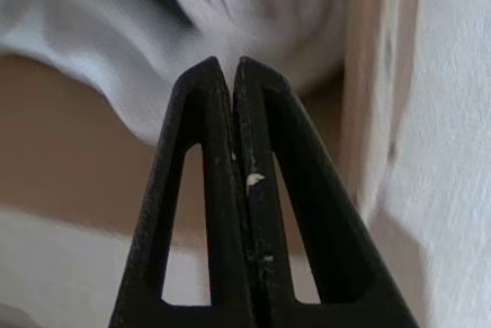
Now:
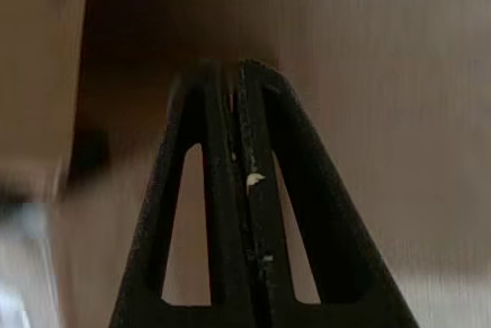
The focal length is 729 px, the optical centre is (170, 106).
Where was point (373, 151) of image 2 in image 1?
out of view
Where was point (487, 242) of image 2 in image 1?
out of view
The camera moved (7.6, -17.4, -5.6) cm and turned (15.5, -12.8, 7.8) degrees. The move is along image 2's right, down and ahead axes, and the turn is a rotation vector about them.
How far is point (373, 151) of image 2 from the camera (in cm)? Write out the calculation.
In image 1: out of view, so can't triangulate
Depth: about 24.8 cm
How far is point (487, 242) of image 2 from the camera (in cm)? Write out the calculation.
In image 1: out of view, so can't triangulate
Depth: about 23.5 cm
